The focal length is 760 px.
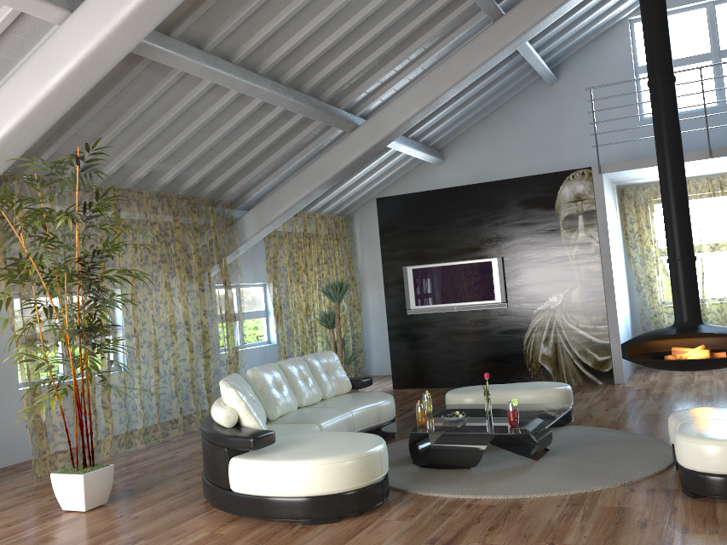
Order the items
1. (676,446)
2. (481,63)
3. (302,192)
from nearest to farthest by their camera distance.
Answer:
(676,446) → (481,63) → (302,192)

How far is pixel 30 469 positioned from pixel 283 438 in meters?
2.97

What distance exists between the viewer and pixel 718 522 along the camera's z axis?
3.92 meters

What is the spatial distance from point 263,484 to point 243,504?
22 cm

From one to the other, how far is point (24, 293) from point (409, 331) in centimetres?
808

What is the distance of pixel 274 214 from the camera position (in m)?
9.14

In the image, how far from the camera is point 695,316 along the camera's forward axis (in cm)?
675

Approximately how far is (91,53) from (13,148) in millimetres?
1005

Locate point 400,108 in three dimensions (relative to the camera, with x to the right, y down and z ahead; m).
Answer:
(0.41, -1.84, 8.46)

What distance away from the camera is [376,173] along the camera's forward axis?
11.1 m

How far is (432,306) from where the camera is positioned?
996cm

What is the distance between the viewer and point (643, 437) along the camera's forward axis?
19.6ft

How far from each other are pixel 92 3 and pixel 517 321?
6537 millimetres

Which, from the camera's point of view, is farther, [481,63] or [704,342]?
[481,63]

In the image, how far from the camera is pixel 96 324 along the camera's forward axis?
5.41 metres

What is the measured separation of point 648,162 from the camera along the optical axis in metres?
8.90

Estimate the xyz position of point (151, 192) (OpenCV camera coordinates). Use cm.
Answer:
(-325, -122, 1145)

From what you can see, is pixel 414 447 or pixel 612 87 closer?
pixel 414 447

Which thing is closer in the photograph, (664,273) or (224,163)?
(224,163)

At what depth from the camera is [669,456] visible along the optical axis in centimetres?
528

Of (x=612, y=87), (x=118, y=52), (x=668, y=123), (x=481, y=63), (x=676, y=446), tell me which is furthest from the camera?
(x=612, y=87)

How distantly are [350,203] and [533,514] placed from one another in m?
7.99

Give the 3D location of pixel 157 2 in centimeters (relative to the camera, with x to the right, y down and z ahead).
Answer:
(-127, -166, 456)
